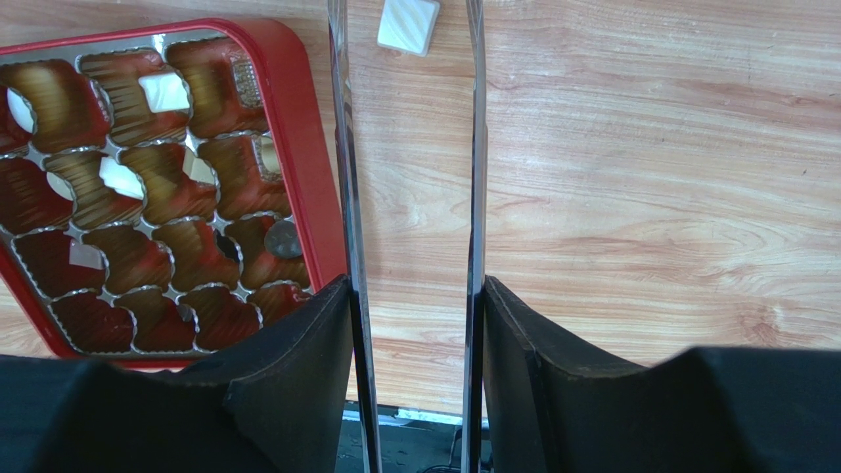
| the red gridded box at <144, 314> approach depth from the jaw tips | 0.050m |
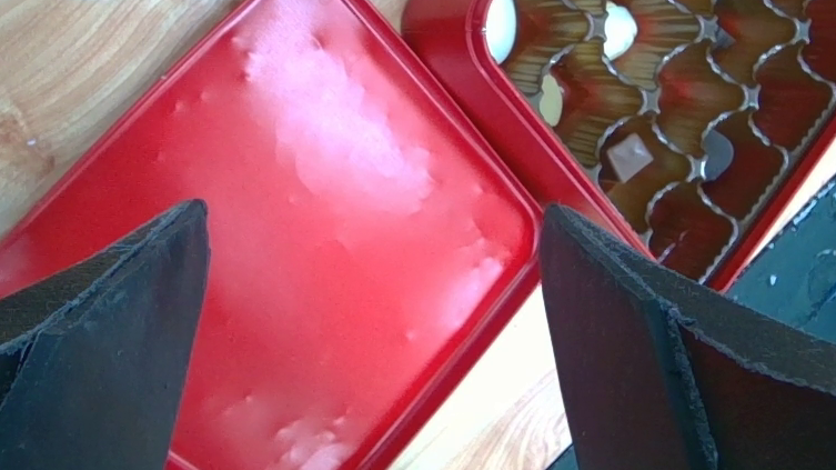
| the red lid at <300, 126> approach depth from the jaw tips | 0.108m |
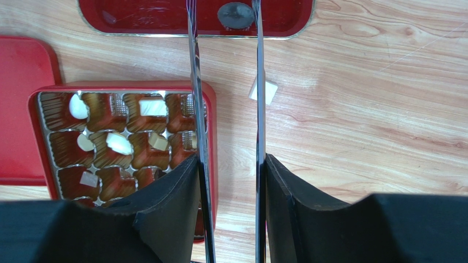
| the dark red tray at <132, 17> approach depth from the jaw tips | 0.174m |
